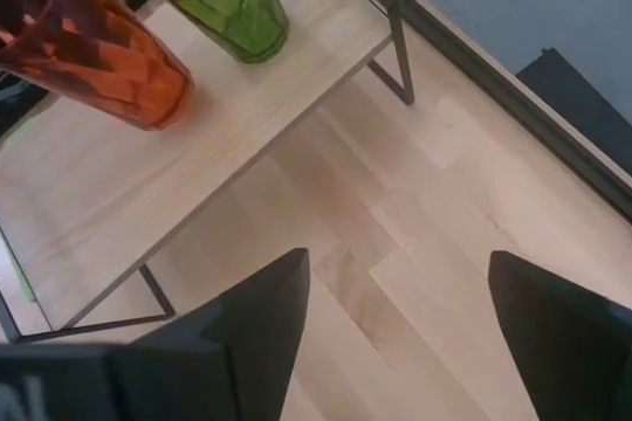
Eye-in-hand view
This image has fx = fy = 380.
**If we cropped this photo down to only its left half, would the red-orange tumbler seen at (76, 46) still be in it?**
Yes

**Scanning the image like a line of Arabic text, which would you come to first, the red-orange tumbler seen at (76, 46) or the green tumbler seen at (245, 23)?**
The green tumbler

